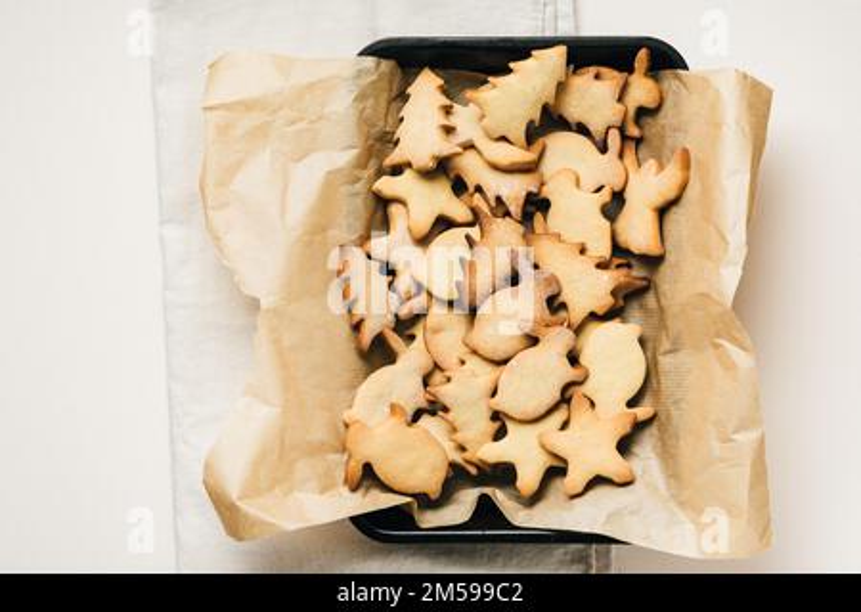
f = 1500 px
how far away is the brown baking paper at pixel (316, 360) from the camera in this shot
990 millimetres
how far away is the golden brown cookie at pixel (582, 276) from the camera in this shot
991 millimetres
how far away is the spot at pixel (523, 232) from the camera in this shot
1007 millimetres
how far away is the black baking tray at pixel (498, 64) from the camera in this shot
1013 millimetres
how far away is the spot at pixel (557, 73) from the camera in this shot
989 millimetres
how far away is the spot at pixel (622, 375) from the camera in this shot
989 millimetres
